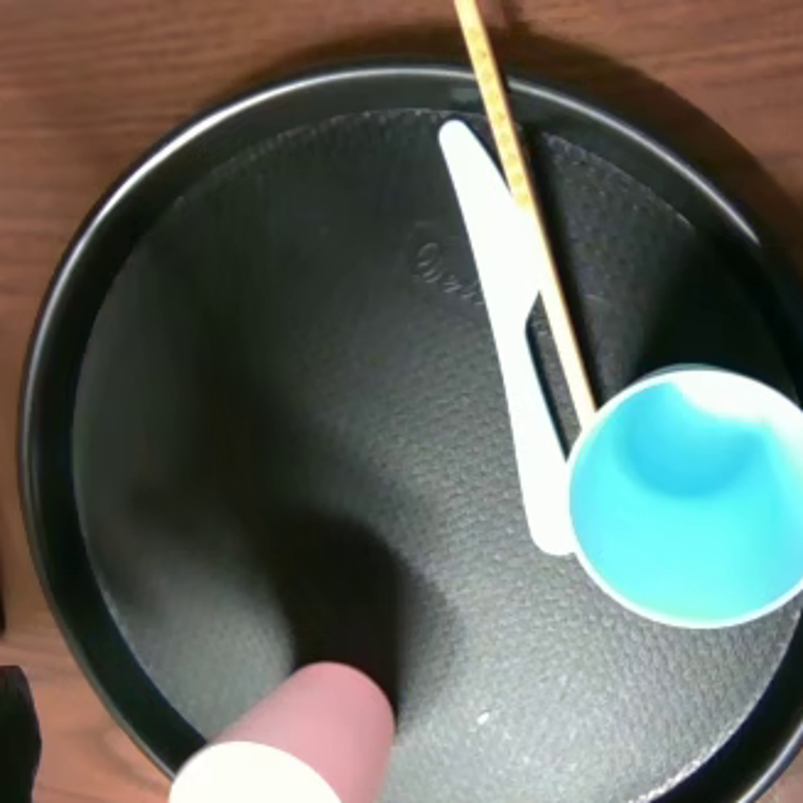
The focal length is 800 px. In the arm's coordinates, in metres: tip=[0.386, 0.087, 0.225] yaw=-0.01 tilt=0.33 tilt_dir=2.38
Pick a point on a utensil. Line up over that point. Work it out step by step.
Utensil: at (492, 219)
Spot straight below the gripper: (567, 454)
Gap right in the picture ≈ -0.037 m
Gap up in the picture ≈ 0.074 m
Picture right, in the arm's axes = (cos(yaw), sin(yaw)) = (cos(-0.01), sin(-0.01)) = (1.000, -0.010)
Picture up, in the arm's axes = (-sin(yaw), cos(yaw)) = (0.010, 1.000)
Move = gap right × picture right + gap up × picture up = -0.037 × (1.000, -0.010) + 0.074 × (0.010, 1.000) = (-0.036, 0.074) m
Goal = tip + move = (0.386, 0.087) + (-0.036, 0.074) = (0.350, 0.161) m
Length of the move = √((-0.036)² + 0.074²) = 0.082 m
Lined up before the move (within 0.02 m)? 0.082 ≥ 0.02, so no
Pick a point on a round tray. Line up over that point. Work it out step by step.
Round tray: at (268, 475)
Spot straight below the gripper: (567, 454)
Gap right in the picture ≈ -0.139 m
Gap up in the picture ≈ -0.035 m
Picture right, in the arm's axes = (cos(yaw), sin(yaw)) = (cos(-0.01), sin(-0.01)) = (1.000, -0.010)
Picture up, in the arm's axes = (-sin(yaw), cos(yaw)) = (0.010, 1.000)
Move = gap right × picture right + gap up × picture up = -0.139 × (1.000, -0.010) + (-0.035) × (0.010, 1.000) = (-0.139, -0.034) m
Goal = tip + move = (0.386, 0.087) + (-0.139, -0.034) = (0.247, 0.053) m
Length of the move = √((-0.139)² + (-0.034)²) = 0.143 m
Lined up before the move (within 0.02 m)? 0.143 ≥ 0.02, so no
